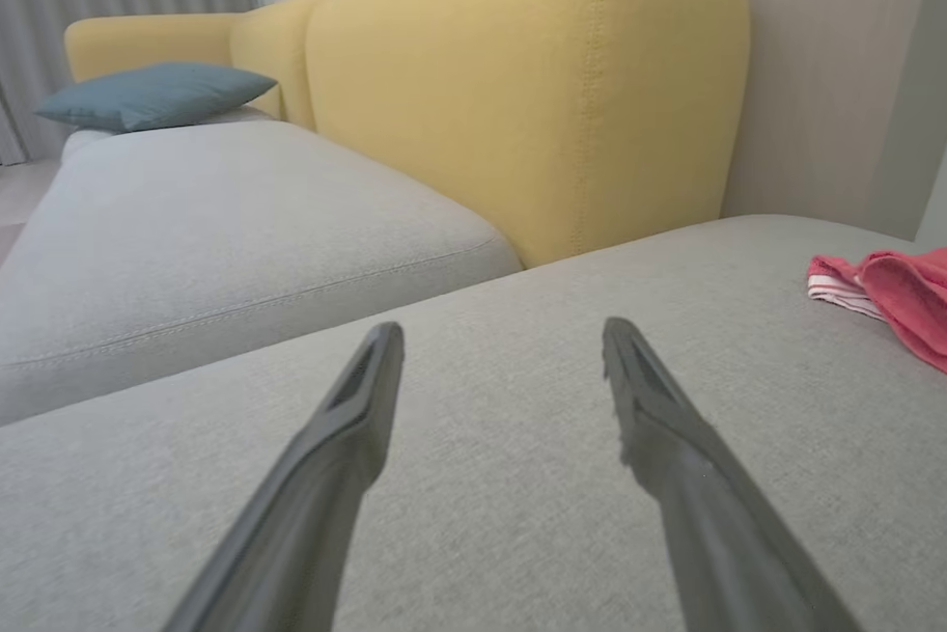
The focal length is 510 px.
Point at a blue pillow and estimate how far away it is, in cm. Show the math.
Pixel: (170, 94)
Endpoints: (37, 109), (276, 83)
Span in the image = sqrt((276 - 37)**2 + (109 - 83)**2) = 240 px
Physical span ~ 66.0 cm
Depth = focal length * physical span / span in the image = 510 * 66.0 / 240 = 140.2 cm
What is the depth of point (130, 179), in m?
0.768
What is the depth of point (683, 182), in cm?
66.4
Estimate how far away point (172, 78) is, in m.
1.394
